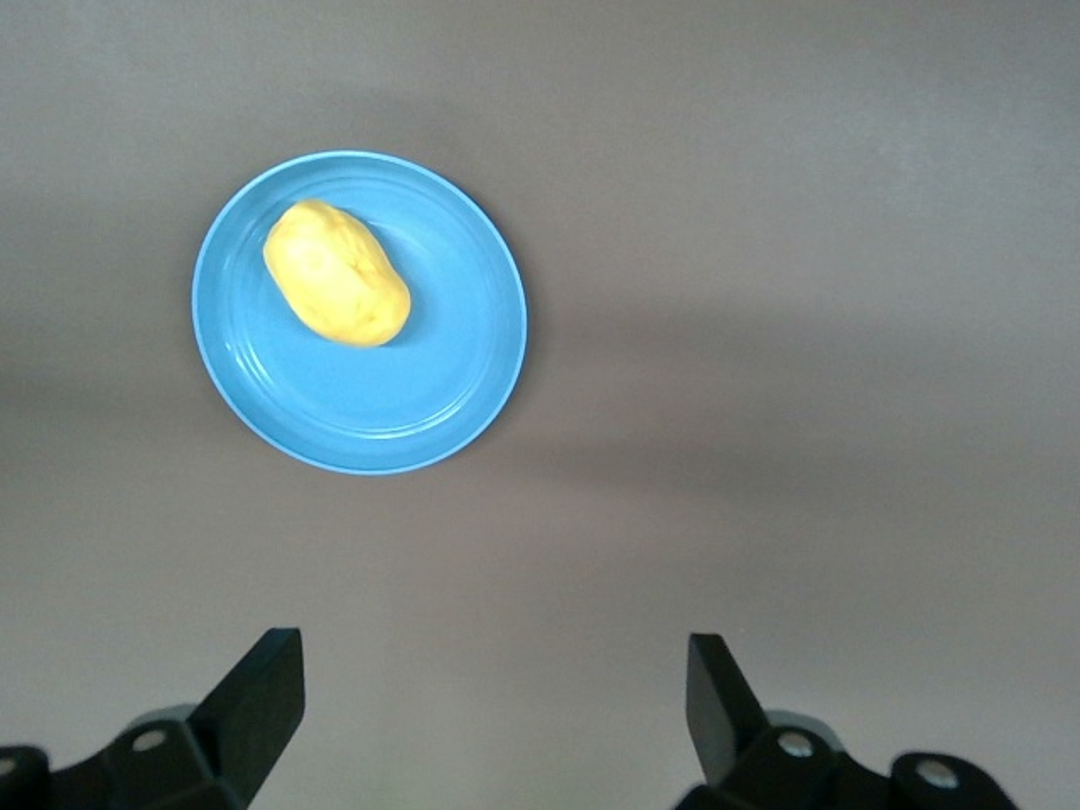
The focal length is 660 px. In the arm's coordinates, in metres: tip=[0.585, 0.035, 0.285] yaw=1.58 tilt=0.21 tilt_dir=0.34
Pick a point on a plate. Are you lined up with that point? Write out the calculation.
Plate: pixel (456, 407)
Where the gripper would land: (494, 371)
Gap right in the picture ≈ -0.025 m
Gap up in the picture ≈ -0.025 m
Picture right, in the arm's axes = (cos(yaw), sin(yaw)) = (cos(1.58), sin(1.58)) = (-0.009, 1.000)
Picture up, in the arm's axes = (-sin(yaw), cos(yaw)) = (-1.000, -0.009)
Move = gap right × picture right + gap up × picture up = -0.025 × (-0.009, 1.000) + (-0.025) × (-1.000, -0.009) = (0.025, -0.025) m
New position = tip + move = (0.585, 0.035) + (0.025, -0.025) = (0.610, 0.010) m
Distance to move = √(0.025² + (-0.025)²) = 0.035 m
Lined up (within 0.02 m)? 0.035 ≥ 0.02, so no
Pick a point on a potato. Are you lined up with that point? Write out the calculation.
Potato: pixel (336, 274)
Where the gripper would land: (494, 371)
Gap right in the picture ≈ -0.084 m
Gap up in the picture ≈ 0.068 m
Picture right, in the arm's axes = (cos(yaw), sin(yaw)) = (cos(1.58), sin(1.58)) = (-0.009, 1.000)
Picture up, in the arm's axes = (-sin(yaw), cos(yaw)) = (-1.000, -0.009)
Move = gap right × picture right + gap up × picture up = -0.084 × (-0.009, 1.000) + 0.068 × (-1.000, -0.009) = (-0.067, -0.085) m
New position = tip + move = (0.585, 0.035) + (-0.067, -0.085) = (0.518, -0.050) m
Distance to move = √((-0.067)² + (-0.085)²) = 0.108 m
Lined up (within 0.02 m)? 0.108 ≥ 0.02, so no
